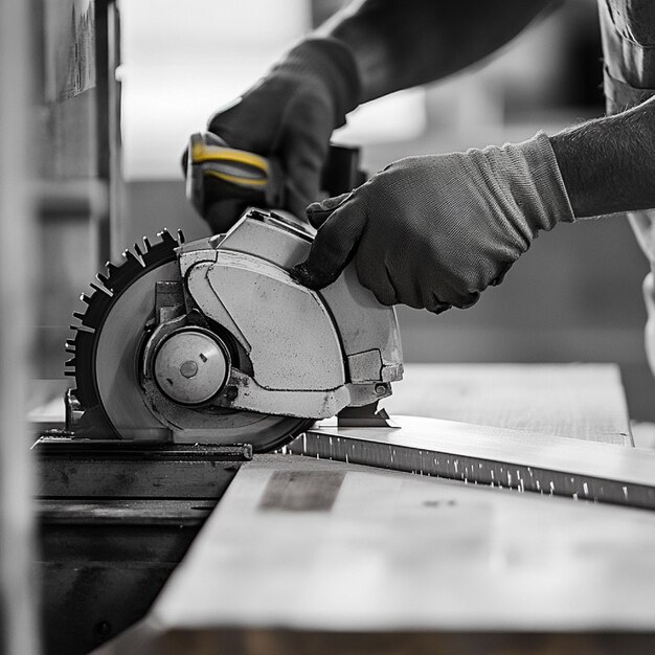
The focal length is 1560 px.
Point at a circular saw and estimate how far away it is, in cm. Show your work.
Position in the image: (227, 340)
Edge pixels: (73, 353), (397, 328)
Size in pixels = √((397 - 73)² + (353 - 328)²) = 325 px
Actual size ≈ 24.9 cm
Distance from the camera = focal length · actual size / size in pixels = 1560 · 24.9 / 325 = 119.5 cm
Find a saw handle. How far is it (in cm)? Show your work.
Position in the image: (255, 174)
Edge pixels: (186, 174), (364, 174)
Size in pixels = 364 - 186 = 178 px
Actual size ≈ 15.8 cm
Distance from the camera = focal length · actual size / size in pixels = 1560 · 15.8 / 178 = 138.5 cm
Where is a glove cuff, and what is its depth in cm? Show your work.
Position in the image: (540, 182)
Edge pixels: (526, 141), (554, 226)
Size in pixels = √((554 - 526)² + (226 - 141)²) = 89 px
Actual size ≈ 6.8 cm
Distance from the camera = focal length · actual size / size in pixels = 1560 · 6.8 / 89 = 119.2 cm
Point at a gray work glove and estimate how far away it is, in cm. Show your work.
Position in the image: (438, 224)
Edge pixels: (292, 272), (562, 184)
Size in pixels = √((562 - 292)² + (272 - 184)²) = 284 px
Actual size ≈ 21.4 cm
Distance from the camera = focal length · actual size / size in pixels = 1560 · 21.4 / 284 = 117.5 cm
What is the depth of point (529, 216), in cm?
119.6
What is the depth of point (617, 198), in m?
1.215
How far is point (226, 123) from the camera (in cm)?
151.8
